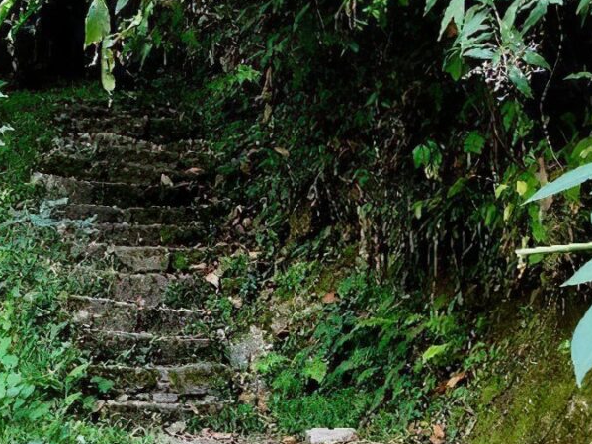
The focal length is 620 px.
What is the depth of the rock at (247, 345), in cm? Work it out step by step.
Opposite edges: (229, 362), (264, 333)
Real size ≈ 28.7 cm
Size in pixels = √((264 - 229)² + (362 - 333)²) = 45 px
Depth = focal length × real size / size in pixels = 620 × 28.7 / 45 = 395.4 cm
